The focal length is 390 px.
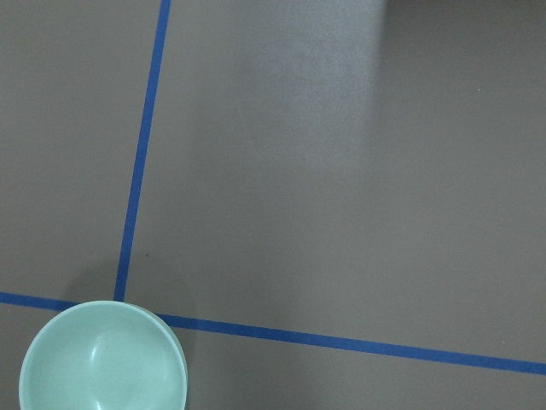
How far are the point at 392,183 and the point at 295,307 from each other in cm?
14.7

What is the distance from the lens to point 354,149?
1.223ft

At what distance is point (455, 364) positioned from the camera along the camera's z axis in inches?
13.93

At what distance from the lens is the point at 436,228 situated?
364 millimetres

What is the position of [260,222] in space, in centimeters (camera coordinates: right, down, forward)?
(-1.2, 1.8, 37.1)

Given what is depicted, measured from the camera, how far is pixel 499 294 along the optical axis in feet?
1.172

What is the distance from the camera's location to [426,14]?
0.380 m

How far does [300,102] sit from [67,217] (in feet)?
0.818

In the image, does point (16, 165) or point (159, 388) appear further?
point (16, 165)

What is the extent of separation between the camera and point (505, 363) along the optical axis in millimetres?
352

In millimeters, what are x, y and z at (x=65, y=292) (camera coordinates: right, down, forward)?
(-197, 84, 372)

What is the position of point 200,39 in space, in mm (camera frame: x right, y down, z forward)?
(-71, -161, 387)

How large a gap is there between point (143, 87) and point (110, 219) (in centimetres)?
13.3

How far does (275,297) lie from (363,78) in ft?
0.736

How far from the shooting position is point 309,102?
37.8 cm

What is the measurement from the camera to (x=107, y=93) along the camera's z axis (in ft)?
1.268

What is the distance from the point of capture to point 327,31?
1.257ft

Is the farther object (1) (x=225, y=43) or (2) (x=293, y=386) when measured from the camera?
(1) (x=225, y=43)

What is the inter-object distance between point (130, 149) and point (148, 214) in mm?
66

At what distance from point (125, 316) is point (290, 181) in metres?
0.190
